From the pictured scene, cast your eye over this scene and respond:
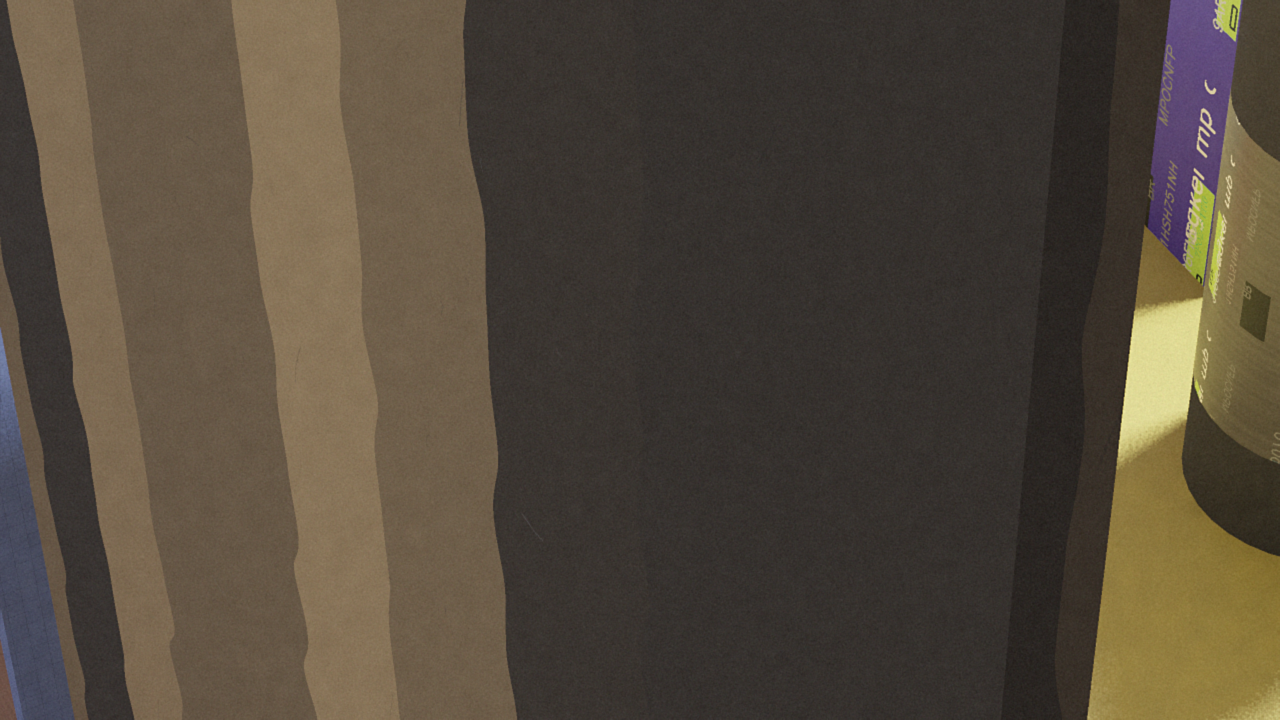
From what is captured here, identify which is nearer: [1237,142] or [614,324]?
[614,324]

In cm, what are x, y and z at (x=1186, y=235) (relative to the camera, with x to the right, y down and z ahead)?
(19.2, -4.4, 118.5)

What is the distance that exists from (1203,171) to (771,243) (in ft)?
1.763

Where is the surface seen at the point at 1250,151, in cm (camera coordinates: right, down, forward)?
(18.2, -6.2, 100.4)

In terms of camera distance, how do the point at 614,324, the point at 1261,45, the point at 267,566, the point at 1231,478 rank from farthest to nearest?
the point at 267,566, the point at 1231,478, the point at 1261,45, the point at 614,324

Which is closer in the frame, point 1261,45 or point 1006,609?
point 1006,609

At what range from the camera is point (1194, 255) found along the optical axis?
1184 mm

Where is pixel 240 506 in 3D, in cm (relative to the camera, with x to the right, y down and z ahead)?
(-13.8, 5.1, 116.1)

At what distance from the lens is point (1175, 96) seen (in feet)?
3.807

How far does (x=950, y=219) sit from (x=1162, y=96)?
611 mm

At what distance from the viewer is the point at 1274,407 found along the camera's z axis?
1.050 metres

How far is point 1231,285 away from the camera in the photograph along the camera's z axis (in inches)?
40.94

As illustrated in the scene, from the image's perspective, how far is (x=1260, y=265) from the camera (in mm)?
1022

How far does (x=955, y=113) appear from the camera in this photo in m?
0.560

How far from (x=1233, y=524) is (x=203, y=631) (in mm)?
416

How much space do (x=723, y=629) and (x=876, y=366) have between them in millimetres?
140

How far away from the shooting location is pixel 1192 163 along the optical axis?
1165 mm

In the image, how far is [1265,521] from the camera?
1.082 metres

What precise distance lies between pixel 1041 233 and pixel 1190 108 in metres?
0.624

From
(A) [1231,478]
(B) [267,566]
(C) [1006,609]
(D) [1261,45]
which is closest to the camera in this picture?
(C) [1006,609]

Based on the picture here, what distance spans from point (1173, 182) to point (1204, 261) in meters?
0.030

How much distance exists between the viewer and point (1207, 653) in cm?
105.8

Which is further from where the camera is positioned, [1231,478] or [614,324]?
[1231,478]
